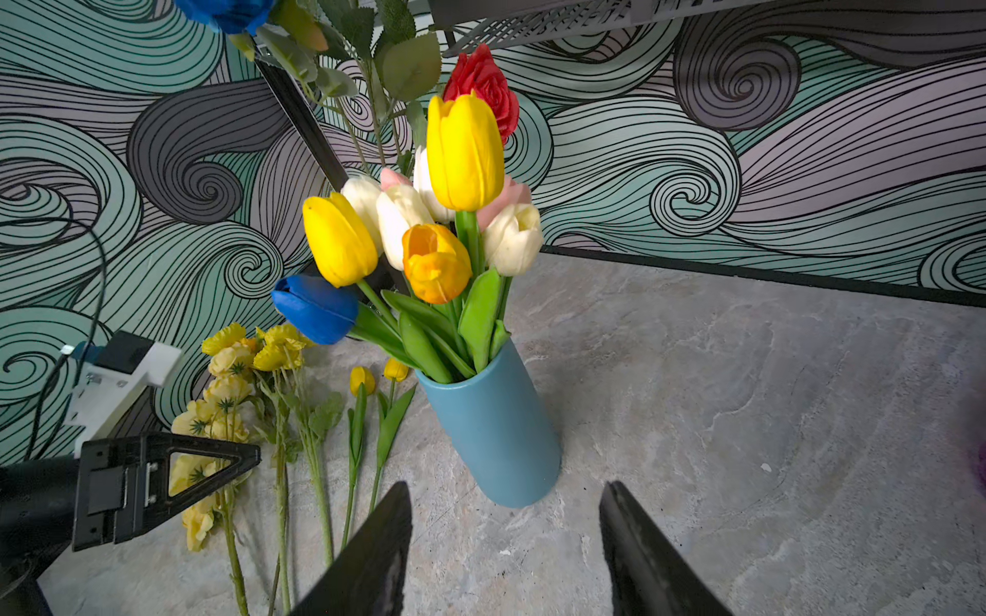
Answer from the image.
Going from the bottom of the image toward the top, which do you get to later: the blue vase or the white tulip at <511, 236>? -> the white tulip
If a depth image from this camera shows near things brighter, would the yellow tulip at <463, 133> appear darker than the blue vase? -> no
